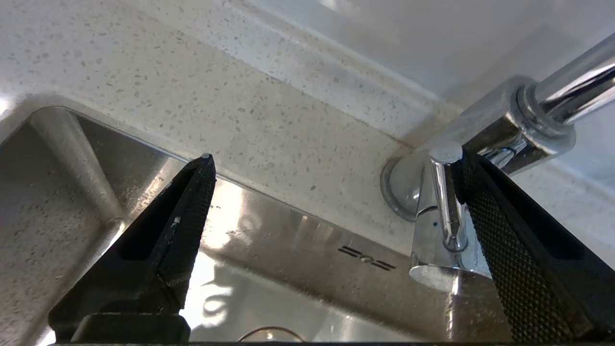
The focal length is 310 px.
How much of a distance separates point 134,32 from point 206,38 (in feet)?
0.155

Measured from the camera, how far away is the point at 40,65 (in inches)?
7.05

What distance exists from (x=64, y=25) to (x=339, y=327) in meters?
0.387

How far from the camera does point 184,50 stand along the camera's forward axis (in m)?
0.219

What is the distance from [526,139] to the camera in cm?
13.5

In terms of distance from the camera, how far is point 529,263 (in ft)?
0.237

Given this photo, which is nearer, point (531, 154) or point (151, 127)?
point (531, 154)

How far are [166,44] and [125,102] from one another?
0.179ft

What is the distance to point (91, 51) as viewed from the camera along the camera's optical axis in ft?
0.635

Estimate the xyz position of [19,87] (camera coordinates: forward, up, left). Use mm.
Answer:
(171, 52, 158)

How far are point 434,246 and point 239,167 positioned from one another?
0.412 ft

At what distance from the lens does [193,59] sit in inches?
8.62

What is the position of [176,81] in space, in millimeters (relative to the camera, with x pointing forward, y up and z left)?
(208, 66, 86)

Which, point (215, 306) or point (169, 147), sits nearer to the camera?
point (169, 147)

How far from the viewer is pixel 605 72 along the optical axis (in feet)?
0.366

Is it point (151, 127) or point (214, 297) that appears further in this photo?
point (214, 297)

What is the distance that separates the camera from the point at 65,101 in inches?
7.01

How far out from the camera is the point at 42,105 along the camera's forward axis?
0.173m

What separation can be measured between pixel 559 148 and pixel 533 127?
0.054 ft

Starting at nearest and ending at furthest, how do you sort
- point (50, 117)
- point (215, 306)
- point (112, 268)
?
point (112, 268) → point (50, 117) → point (215, 306)

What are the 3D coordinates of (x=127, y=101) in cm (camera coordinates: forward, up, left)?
(19.2, 4.9, 11.0)

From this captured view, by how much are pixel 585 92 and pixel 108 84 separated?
0.243m

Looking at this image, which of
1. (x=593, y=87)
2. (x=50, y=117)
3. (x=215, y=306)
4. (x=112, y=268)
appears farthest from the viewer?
(x=215, y=306)
